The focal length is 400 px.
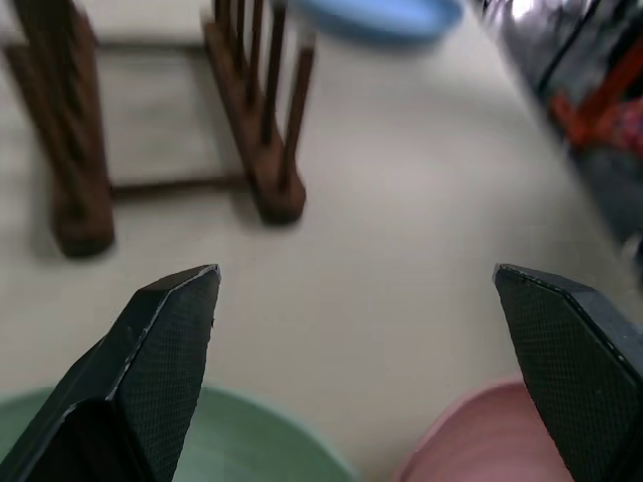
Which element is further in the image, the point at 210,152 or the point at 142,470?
the point at 210,152

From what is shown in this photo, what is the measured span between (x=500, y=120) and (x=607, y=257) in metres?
0.13

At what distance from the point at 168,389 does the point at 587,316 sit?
75 millimetres

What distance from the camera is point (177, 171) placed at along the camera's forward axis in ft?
0.67

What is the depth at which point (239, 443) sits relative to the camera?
0.400 feet

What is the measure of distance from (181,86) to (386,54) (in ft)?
0.59

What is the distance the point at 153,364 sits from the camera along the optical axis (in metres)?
0.07

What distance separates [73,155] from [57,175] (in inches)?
0.59

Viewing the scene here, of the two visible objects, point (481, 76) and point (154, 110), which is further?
point (481, 76)

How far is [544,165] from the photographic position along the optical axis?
285mm

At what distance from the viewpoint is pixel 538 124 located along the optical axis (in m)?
0.32

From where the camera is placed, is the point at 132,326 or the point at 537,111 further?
the point at 537,111

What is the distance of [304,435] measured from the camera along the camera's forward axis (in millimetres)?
123

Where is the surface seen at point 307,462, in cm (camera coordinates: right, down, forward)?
(-0.4, 6.8, 12.1)

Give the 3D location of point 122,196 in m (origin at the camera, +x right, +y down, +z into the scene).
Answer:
(-0.094, -0.021, 0.187)

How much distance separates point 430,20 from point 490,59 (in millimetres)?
71

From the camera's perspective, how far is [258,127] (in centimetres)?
21.8

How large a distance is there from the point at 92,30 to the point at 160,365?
0.920 feet

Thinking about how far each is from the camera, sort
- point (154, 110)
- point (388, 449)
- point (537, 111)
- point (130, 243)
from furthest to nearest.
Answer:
point (537, 111) → point (154, 110) → point (130, 243) → point (388, 449)

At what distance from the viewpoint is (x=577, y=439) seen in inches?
2.72

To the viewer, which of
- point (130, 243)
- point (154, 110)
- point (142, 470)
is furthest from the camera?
point (154, 110)

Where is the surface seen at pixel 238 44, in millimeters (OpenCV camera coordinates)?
(-53, -124, 251)

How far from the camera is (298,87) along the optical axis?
171 millimetres
